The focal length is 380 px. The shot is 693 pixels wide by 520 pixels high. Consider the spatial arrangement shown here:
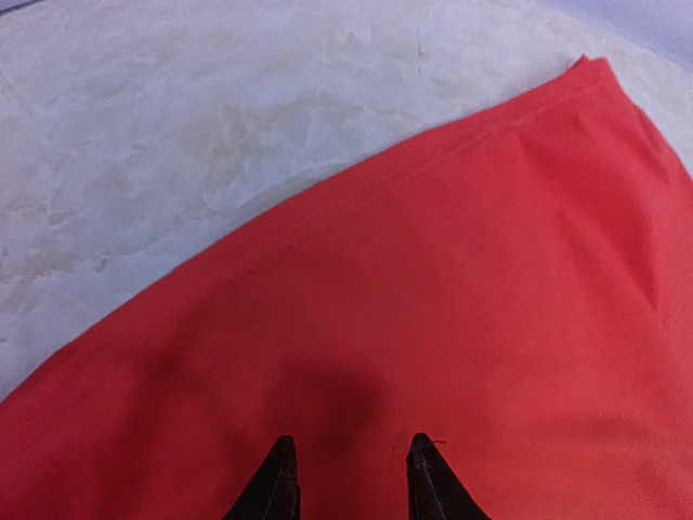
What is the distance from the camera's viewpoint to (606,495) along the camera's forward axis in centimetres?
10.8

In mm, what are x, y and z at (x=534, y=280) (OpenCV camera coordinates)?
(72, 7, 136)

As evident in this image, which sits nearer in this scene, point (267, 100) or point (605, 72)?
point (267, 100)

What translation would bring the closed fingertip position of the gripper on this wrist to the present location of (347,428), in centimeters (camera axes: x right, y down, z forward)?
(-0.1, 0.2, 1.9)

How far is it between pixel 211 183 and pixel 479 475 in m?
0.145

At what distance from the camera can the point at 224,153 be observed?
0.146 m

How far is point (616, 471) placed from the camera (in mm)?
112

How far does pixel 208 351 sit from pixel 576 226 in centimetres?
15.5

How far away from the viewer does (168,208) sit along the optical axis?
0.446ft

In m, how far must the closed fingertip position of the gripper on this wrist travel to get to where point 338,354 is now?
0.034

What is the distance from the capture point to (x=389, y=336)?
12.5 centimetres

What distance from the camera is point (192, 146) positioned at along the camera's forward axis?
146 mm

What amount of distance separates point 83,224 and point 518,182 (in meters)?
0.183

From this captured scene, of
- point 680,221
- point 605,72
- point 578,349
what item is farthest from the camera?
point 605,72

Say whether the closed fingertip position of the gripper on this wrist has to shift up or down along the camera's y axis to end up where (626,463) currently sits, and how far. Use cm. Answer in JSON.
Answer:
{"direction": "down", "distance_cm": 3.3}

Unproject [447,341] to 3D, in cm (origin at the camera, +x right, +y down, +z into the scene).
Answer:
(3.4, 2.8, 12.6)

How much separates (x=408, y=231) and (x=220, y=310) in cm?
7.2

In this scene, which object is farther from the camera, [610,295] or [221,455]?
[610,295]

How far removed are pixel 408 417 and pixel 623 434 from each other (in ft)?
0.313

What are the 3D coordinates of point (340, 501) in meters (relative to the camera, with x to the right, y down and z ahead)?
(-0.002, 0.076, 0.105)

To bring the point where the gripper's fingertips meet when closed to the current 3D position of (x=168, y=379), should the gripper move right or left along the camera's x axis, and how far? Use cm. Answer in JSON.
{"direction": "left", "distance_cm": 6.1}

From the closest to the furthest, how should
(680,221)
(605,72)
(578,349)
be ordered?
(578,349)
(680,221)
(605,72)

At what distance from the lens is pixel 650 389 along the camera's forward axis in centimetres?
12.4

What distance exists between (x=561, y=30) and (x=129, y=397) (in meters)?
0.322

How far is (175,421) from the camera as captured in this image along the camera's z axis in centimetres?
10.9

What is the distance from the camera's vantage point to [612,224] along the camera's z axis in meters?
0.148

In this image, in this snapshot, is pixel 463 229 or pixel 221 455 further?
pixel 463 229
